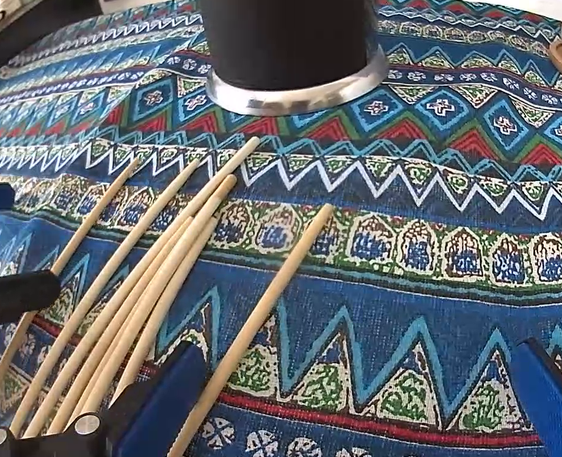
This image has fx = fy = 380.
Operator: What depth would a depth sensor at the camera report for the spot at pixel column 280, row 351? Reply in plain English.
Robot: The scene depth at the spot at pixel column 280, row 351 is 12.0 centimetres.
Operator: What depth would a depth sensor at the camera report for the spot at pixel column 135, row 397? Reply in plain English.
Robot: The scene depth at the spot at pixel column 135, row 397 is 8.2 centimetres.
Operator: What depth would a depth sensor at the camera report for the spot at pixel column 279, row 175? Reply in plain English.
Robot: The scene depth at the spot at pixel column 279, row 175 is 16.7 centimetres.
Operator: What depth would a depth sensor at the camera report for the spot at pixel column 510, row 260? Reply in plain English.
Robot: The scene depth at the spot at pixel column 510, row 260 is 12.3 centimetres.
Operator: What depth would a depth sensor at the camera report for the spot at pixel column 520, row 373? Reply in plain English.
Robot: The scene depth at the spot at pixel column 520, row 373 is 8.8 centimetres.
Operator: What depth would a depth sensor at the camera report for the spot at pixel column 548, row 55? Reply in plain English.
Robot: The scene depth at the spot at pixel column 548, row 55 is 21.7 centimetres.
